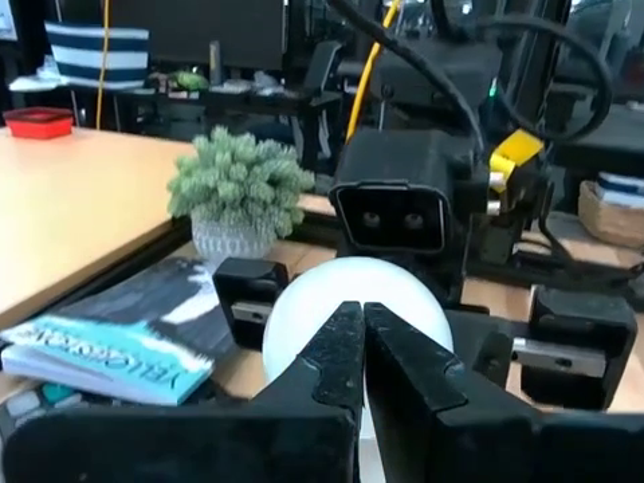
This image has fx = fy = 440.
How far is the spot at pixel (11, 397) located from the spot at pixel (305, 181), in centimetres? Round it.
32 cm
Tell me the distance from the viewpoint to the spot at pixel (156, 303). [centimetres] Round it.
38 cm
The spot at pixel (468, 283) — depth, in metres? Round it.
0.50 m
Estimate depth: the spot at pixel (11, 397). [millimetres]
283 mm
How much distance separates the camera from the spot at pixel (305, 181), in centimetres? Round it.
47 cm
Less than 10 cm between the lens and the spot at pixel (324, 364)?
yep
